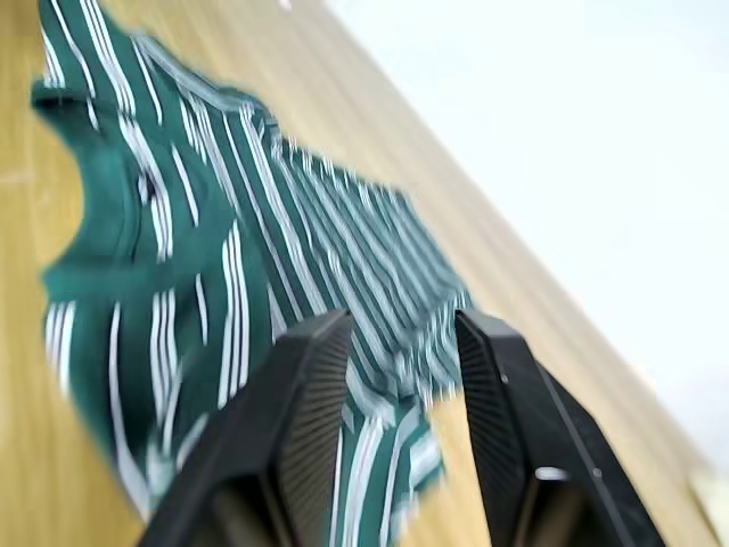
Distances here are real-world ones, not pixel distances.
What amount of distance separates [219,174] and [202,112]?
0.258 ft

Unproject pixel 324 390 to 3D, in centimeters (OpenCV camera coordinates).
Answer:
(-1.0, 2.1, 7.4)

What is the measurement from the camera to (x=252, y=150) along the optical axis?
0.997 ft

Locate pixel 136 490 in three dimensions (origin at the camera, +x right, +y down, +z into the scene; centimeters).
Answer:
(-9.8, 8.4, 14.5)

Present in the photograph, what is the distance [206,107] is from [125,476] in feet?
0.952

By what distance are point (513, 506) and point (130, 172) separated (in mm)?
252

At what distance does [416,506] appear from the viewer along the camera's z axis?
0.201 meters

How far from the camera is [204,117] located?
0.960ft

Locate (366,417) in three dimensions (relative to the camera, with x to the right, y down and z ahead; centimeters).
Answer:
(-0.2, 8.0, 21.8)

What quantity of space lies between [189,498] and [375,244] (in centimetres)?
30.6

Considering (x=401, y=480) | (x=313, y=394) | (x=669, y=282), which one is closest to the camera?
(x=313, y=394)

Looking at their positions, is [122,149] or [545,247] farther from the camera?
[545,247]

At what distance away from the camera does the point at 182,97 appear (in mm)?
292

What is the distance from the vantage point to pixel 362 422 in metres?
0.214

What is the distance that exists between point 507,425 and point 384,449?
0.546ft

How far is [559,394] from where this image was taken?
64 mm

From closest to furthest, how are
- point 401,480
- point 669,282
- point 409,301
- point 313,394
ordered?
point 313,394
point 401,480
point 409,301
point 669,282

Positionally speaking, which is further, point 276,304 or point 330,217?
point 330,217

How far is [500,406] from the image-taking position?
0.064 metres

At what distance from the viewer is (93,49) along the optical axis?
253mm

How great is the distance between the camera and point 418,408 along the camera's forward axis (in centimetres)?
24.7
